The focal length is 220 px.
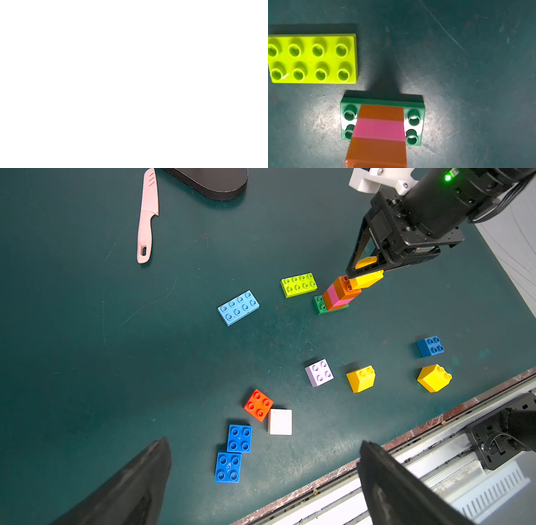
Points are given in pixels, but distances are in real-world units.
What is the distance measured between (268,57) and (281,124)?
2.34 inches

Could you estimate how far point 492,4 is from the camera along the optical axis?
153 mm

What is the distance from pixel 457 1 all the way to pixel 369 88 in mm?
81

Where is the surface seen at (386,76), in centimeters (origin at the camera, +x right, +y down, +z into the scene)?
(-1.2, -0.5, 16.5)

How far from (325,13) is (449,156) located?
14.6cm

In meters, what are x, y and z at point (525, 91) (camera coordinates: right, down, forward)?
(0.087, 0.006, 0.175)

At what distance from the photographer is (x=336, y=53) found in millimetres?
142

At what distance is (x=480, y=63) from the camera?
0.166m

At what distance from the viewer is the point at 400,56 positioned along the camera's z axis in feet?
0.527

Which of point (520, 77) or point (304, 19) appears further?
point (520, 77)

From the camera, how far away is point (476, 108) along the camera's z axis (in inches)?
7.00

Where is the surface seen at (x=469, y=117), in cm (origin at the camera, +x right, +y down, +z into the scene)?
(5.0, 2.5, 18.0)

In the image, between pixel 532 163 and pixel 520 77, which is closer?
pixel 520 77

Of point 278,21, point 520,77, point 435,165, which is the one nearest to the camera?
point 278,21

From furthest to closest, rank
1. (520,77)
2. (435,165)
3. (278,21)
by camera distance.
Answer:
(435,165) > (520,77) > (278,21)

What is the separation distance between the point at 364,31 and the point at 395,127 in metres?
0.065

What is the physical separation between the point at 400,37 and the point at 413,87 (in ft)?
0.119

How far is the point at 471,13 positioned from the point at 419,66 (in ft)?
0.148

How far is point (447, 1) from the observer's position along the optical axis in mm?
151

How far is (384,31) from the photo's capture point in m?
0.154

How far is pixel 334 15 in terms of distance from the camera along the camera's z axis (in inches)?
5.84

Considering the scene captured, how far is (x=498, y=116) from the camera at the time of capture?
0.181m

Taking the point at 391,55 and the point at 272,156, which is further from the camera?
the point at 272,156
